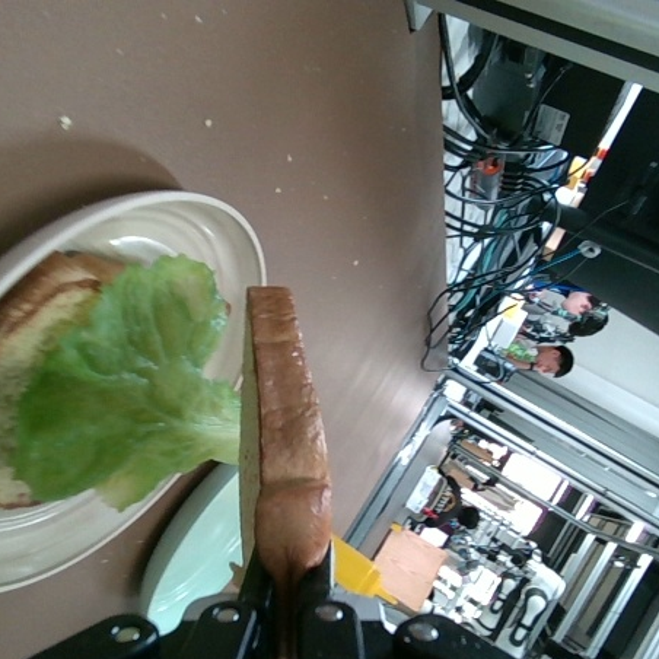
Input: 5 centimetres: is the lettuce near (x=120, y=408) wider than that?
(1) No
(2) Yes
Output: 2
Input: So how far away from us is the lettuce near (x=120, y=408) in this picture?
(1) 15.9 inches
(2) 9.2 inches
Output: 2
